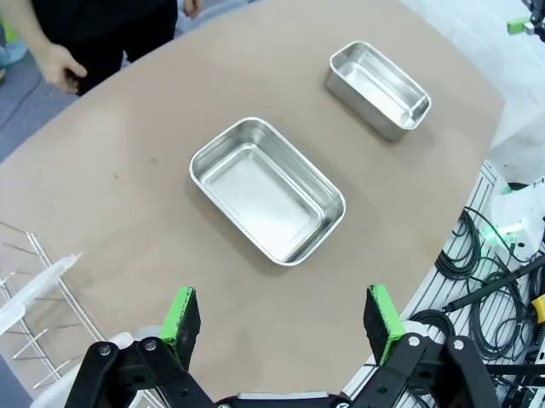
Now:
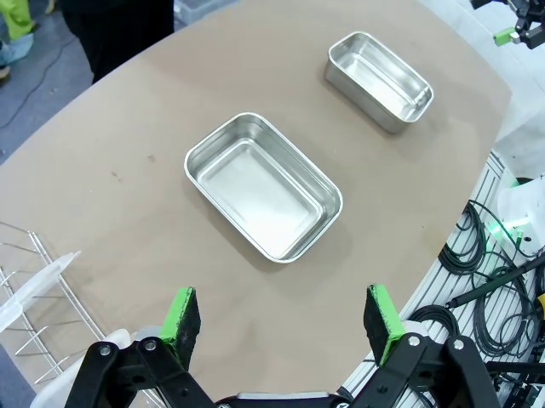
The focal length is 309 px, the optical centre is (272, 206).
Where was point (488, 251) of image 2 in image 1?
[482, 256]
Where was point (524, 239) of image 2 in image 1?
[517, 244]
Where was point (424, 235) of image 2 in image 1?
[422, 240]
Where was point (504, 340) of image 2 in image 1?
[499, 344]
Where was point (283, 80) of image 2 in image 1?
[285, 87]
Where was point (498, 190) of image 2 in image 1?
[492, 197]
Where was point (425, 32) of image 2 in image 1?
[421, 42]
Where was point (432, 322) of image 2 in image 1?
[429, 326]
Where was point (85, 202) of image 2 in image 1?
[86, 204]
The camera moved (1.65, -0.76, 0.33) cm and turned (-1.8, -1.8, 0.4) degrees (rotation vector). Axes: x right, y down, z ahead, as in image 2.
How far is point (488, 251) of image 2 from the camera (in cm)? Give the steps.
Match in image 1: (482, 256)
Lens distortion: too large to triangulate
Estimated depth ≈ 63.1 cm
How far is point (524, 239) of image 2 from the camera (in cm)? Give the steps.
Match in image 1: (517, 244)
Lens distortion: too large to triangulate
Estimated depth ≈ 61.8 cm
